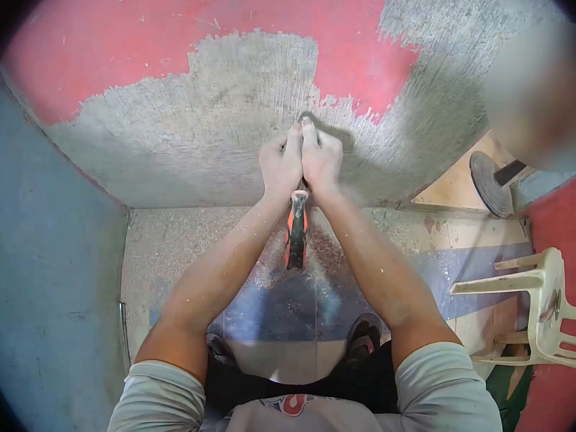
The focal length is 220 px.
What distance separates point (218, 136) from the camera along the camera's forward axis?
0.42m

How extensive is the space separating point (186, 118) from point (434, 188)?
0.89 metres

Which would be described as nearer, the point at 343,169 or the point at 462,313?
the point at 343,169

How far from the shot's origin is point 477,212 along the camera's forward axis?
760 millimetres

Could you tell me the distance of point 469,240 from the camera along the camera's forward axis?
2.445 ft

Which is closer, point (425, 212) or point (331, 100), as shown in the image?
point (331, 100)

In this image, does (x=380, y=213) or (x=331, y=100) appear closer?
(x=331, y=100)

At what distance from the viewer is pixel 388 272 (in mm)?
281

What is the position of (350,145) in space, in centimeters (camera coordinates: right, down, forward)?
(13.5, -15.4, 45.1)

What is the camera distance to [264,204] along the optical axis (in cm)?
33.3

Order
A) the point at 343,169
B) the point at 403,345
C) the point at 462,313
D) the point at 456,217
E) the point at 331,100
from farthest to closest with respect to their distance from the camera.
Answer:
the point at 456,217
the point at 462,313
the point at 343,169
the point at 331,100
the point at 403,345

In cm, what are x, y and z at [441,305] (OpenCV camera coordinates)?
(60.0, 34.6, 66.3)

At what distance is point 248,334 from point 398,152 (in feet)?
2.23

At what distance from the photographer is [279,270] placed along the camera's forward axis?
70.3cm

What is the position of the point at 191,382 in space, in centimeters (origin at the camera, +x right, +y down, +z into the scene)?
(-10.9, 18.1, 17.4)

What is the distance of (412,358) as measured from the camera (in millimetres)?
182

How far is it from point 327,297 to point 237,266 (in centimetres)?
46.6

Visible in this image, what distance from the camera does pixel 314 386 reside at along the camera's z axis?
1.946 ft

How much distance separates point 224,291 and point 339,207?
0.21m

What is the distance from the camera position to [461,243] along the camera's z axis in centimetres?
74.6

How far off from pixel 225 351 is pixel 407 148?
0.77m

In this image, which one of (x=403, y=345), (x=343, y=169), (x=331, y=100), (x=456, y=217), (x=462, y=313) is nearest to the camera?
(x=403, y=345)

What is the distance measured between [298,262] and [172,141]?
36.0 centimetres
